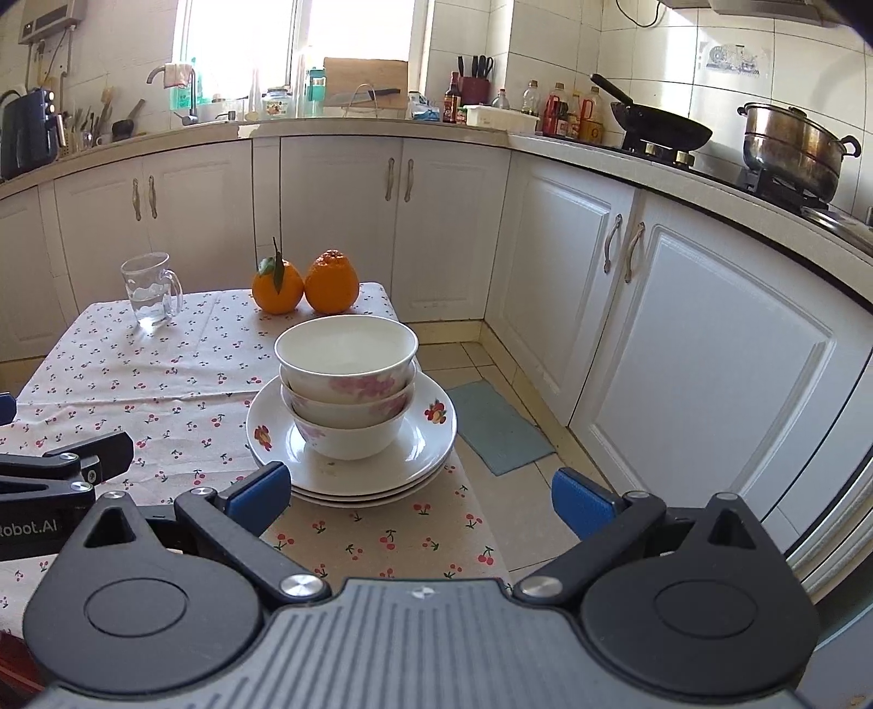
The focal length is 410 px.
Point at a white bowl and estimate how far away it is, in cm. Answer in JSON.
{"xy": [344, 444], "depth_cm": 29.9}
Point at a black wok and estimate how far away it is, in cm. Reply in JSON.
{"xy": [659, 126], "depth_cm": 78.3}
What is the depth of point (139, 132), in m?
1.151
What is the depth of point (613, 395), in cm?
90.3
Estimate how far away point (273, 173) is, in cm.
107.2
